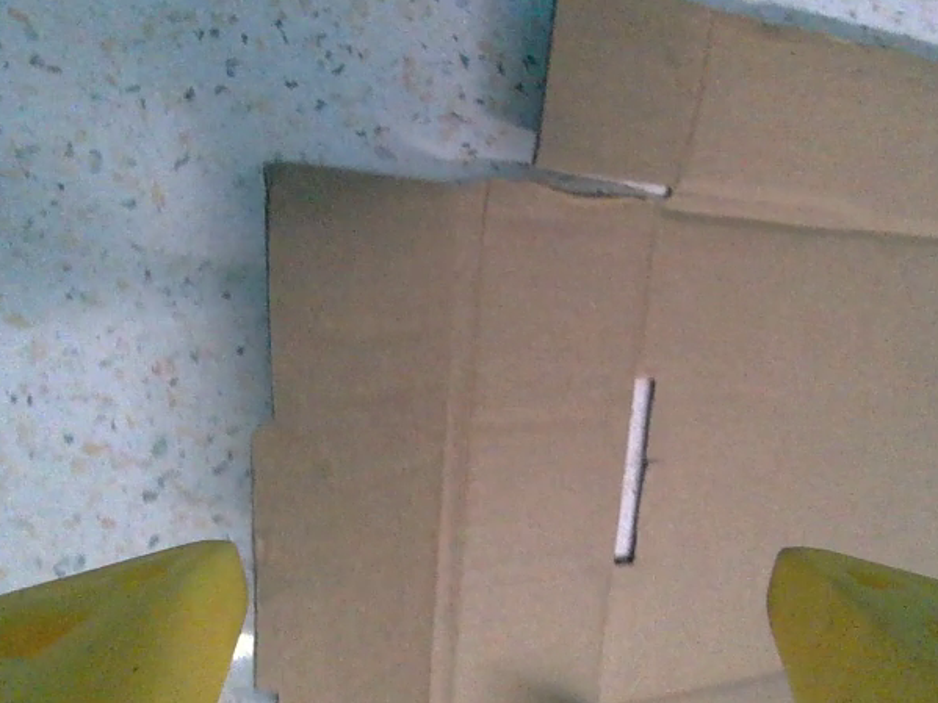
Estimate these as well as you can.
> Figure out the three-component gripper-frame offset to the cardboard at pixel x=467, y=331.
0.010 meters left; 0.007 meters up; 0.075 meters forward
